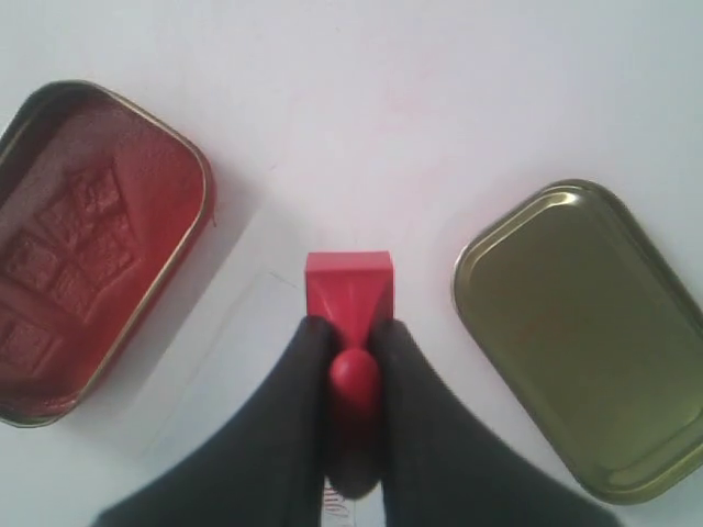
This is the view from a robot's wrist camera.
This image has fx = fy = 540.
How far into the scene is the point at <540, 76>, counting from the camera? Roughly 24.5 centimetres from the viewpoint.
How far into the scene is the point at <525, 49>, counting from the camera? Roughly 24.5 centimetres from the viewpoint.
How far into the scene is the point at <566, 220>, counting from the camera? Roughly 23.8 centimetres from the viewpoint.
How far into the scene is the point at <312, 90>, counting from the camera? Roughly 24.3 centimetres from the viewpoint.
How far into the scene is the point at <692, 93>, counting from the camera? Roughly 24.5 centimetres from the viewpoint.
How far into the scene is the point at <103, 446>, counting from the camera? Roughly 23.7 centimetres from the viewpoint.
